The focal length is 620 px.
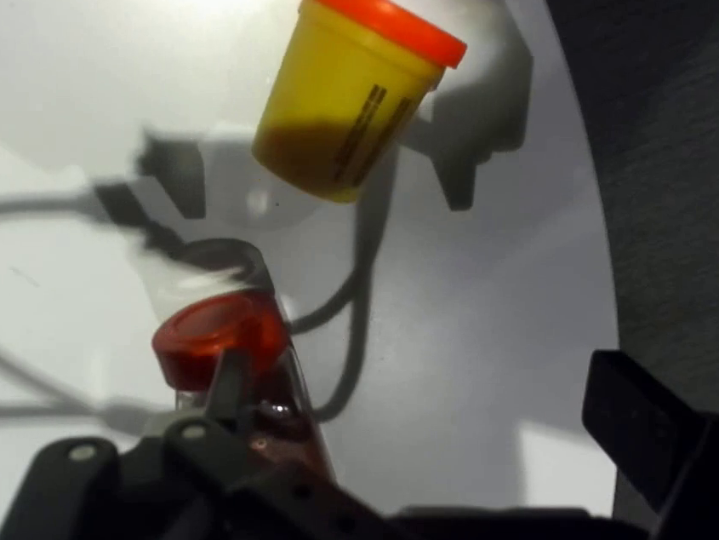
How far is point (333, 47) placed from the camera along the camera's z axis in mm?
159

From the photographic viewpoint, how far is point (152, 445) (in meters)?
0.114

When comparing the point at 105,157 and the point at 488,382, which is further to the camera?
the point at 488,382

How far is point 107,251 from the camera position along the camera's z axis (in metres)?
0.215

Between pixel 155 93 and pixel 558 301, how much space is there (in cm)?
16.3

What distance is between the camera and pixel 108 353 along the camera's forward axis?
0.751ft

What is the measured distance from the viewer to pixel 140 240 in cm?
21.5

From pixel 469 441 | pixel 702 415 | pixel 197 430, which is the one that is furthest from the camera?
pixel 469 441

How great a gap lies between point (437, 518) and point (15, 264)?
0.181 m

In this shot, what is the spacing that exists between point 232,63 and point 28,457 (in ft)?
0.571

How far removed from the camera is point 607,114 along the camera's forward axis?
81.6cm

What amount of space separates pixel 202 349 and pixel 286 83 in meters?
0.081

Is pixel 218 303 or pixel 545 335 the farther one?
pixel 545 335

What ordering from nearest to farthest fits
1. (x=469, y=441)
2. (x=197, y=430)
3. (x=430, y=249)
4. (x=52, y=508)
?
(x=52, y=508)
(x=197, y=430)
(x=430, y=249)
(x=469, y=441)

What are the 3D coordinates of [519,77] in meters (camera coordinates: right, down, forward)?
(0.052, -0.063, 0.212)

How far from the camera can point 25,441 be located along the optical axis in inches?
9.31

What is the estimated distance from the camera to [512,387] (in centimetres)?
25.4

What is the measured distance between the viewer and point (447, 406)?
0.254m

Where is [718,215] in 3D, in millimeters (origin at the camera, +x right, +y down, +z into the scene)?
(476, -72, 883)

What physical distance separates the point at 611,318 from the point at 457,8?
0.129 m

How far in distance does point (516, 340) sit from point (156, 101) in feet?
0.517

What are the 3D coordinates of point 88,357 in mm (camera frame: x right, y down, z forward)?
(-103, 33, 228)

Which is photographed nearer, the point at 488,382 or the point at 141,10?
the point at 141,10
